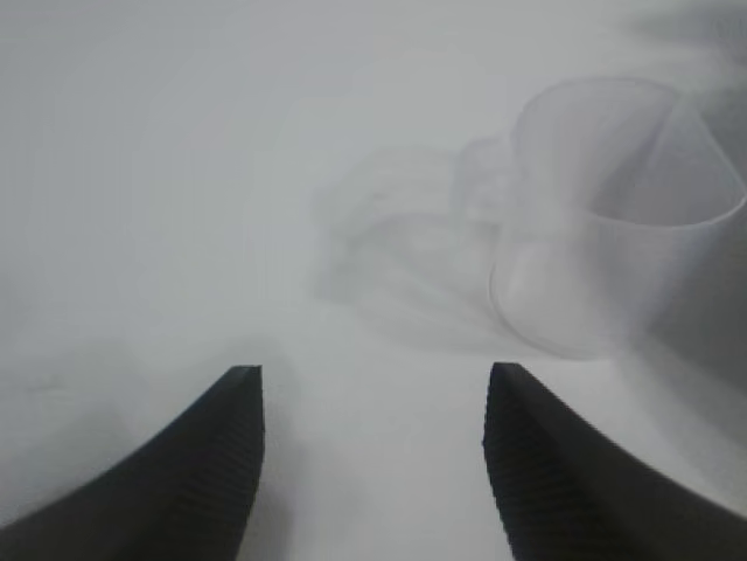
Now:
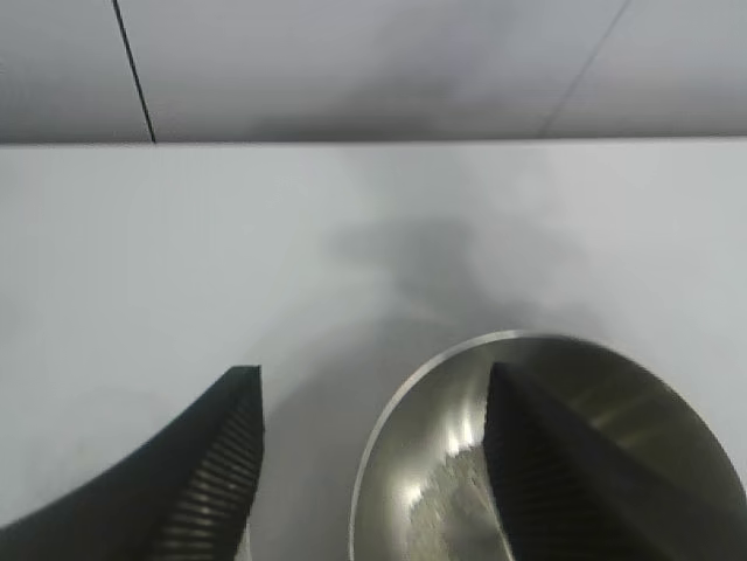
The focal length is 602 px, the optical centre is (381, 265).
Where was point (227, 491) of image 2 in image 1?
on the gripper
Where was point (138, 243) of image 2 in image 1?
[417, 70]
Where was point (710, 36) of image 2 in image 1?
out of view
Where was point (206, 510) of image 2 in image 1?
on the gripper
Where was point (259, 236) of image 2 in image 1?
[548, 66]
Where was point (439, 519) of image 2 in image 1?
out of view
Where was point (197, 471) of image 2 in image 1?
on the gripper
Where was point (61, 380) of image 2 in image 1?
[350, 164]
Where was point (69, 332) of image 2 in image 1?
[354, 130]
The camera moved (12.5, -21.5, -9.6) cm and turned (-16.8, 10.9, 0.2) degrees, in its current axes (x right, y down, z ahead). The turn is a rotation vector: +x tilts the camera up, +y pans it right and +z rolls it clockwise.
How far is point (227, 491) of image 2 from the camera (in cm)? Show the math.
Match in image 1: it moves with the camera, so can't triangulate
Estimated depth ~ 9.8 cm
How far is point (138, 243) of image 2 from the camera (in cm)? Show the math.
Match in image 1: (417, 70)
Lens distortion: small
Corrected for the turn = (417, 70) rotated by (16.8, -10.9, -0.2) degrees = (297, -155)
Parallax in y = -155 - 243 = -398 px
Pixels from centre = -155 - 265 = -420 px
Depth = (focal length * move down - pixels from centre * move ahead) / parallax = (602 * (-21.5) - (-420) * (-9.6)) / (-398) = (-12943 - 4032) / (-398) = -16975 / (-398) = 42.7 cm
